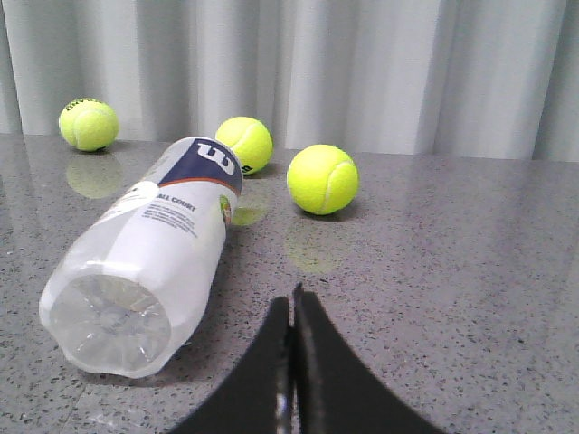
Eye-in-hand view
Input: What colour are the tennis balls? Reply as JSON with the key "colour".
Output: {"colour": "yellow-green"}
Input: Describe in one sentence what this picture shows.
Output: A white cylindrical container with a dark blue section lies on a speckled grey surface near three yellow-green tennis balls, with a dark gripper tip at the bottom edge and a pale curtain-like backdrop behind.
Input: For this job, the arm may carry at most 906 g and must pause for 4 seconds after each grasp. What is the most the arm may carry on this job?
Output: 906 g
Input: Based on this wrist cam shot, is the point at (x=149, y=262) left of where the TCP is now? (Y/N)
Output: Y
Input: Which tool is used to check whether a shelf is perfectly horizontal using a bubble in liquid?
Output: A spirit level
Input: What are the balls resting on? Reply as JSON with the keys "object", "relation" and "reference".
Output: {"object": "balls", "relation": "on", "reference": "speckled surface"}
